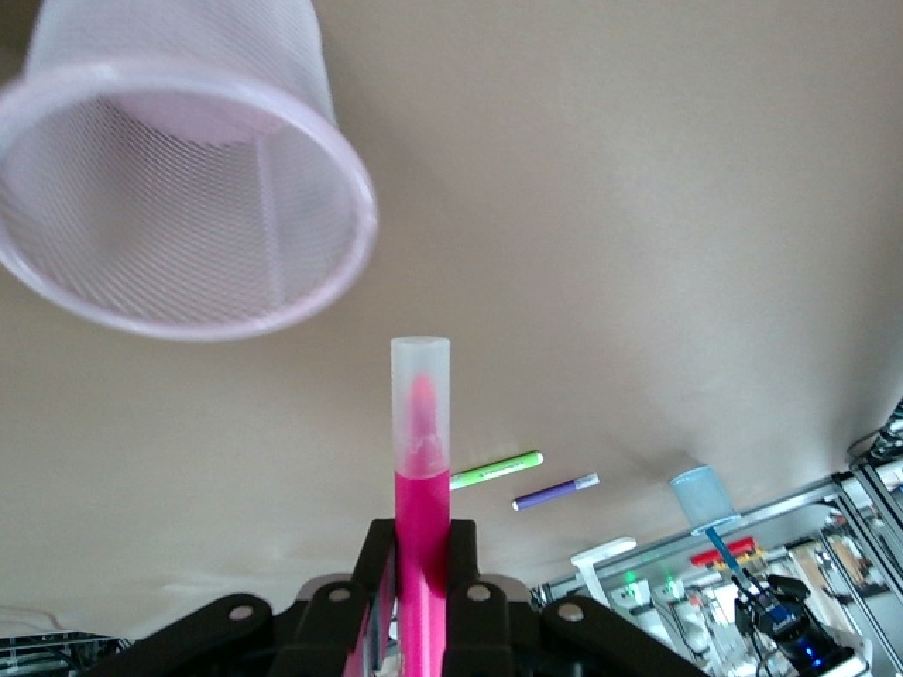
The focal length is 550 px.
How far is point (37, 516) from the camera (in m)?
0.450
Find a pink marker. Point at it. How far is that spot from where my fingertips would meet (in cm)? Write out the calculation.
Where the fingertips would meet: pixel (421, 551), depth ~ 16.4 cm
Pink marker: pixel (418, 356), depth ~ 14.0 cm
Forward = object depth - fingertip depth = 14.0 - 16.4 = -2.4 cm
Right of the fingertips ~ 0.1 cm
Down from the fingertips ~ -5.9 cm
Straight-line distance = sqrt(forward**2 + right**2 + down**2) = sqrt((-2.4)**2 + 0.1**2 + (-5.9)**2) = 6.4 cm
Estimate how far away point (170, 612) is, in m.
0.817
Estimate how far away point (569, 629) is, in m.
0.103
